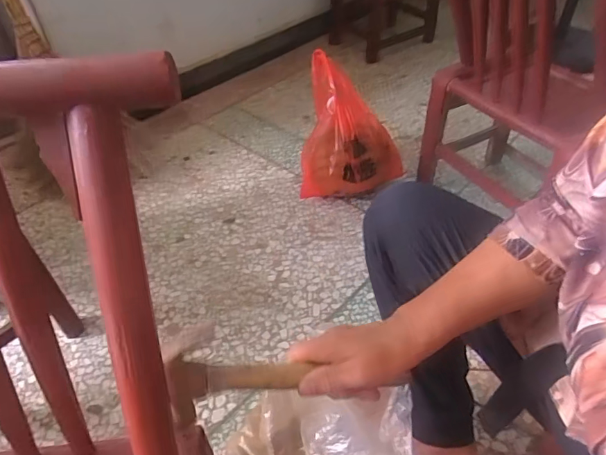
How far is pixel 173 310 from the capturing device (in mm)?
935

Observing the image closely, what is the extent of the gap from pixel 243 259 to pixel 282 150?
42.8cm

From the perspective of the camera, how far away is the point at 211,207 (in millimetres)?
1150

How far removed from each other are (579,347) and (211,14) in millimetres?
1464

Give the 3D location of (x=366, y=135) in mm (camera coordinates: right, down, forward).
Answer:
(151, -219, 1064)

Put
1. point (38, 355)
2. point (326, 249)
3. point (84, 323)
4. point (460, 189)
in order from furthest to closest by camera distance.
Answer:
1. point (460, 189)
2. point (326, 249)
3. point (84, 323)
4. point (38, 355)

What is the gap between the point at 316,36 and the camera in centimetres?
181.0

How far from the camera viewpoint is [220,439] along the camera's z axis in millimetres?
749

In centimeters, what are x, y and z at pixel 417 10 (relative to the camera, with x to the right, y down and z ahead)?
(42.9, -81.7, 167.8)

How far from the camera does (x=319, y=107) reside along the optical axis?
1.076 metres

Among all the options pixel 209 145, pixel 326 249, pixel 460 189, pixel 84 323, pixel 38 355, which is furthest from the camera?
pixel 209 145

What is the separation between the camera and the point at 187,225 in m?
1.106

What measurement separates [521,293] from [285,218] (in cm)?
75.6

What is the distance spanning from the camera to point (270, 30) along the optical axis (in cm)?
166.6

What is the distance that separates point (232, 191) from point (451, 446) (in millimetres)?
788

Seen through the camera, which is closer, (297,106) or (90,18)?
(90,18)

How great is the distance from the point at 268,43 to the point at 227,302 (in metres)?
1.126

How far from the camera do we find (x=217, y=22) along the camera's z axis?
1483 millimetres

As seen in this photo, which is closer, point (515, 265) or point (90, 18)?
point (515, 265)

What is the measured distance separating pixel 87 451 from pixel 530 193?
3.717 ft

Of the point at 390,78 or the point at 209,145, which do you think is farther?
the point at 390,78

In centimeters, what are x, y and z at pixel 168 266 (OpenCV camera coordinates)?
(-30.7, 8.9, 101.7)

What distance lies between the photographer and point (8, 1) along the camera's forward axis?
41.64 inches
